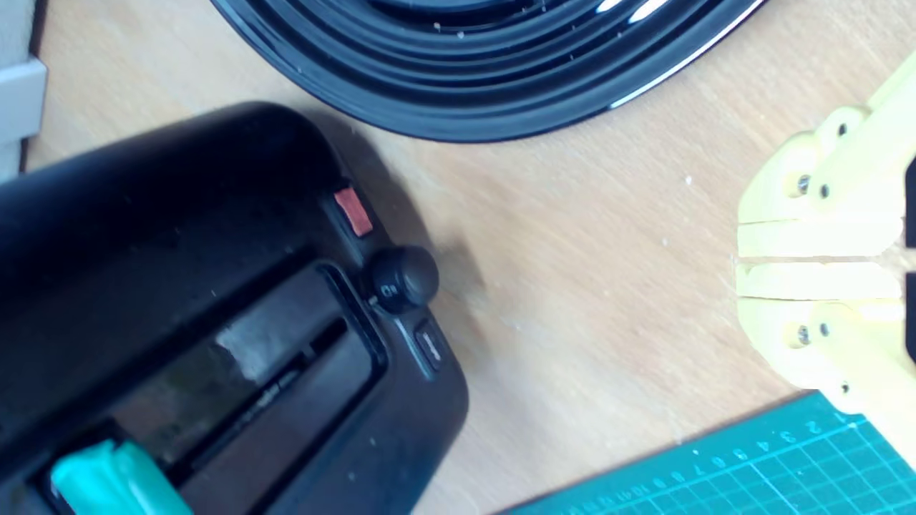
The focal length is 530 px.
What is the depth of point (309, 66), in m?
0.297
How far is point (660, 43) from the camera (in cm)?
22.0
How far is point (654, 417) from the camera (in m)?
0.326
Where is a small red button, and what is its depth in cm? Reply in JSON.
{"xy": [354, 212], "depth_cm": 28.6}
